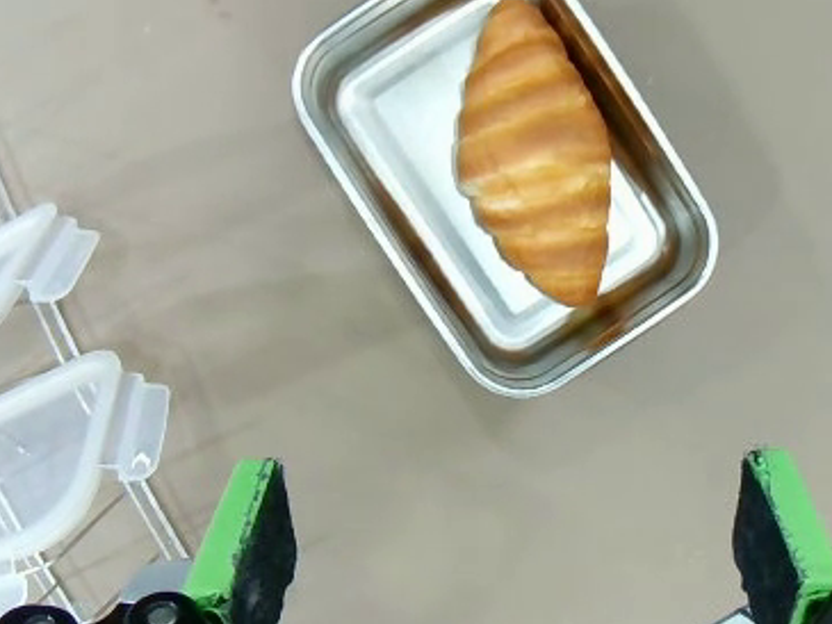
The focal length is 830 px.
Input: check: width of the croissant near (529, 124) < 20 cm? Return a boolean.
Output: true
